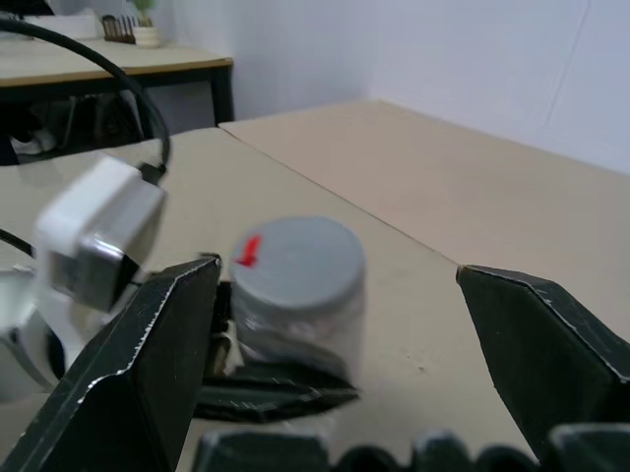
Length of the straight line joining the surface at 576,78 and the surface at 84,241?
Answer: Approximately 68.2 centimetres.
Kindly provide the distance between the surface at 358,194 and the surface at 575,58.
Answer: Somewhere around 39.2 centimetres.
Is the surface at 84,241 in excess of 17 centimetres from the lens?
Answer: No.
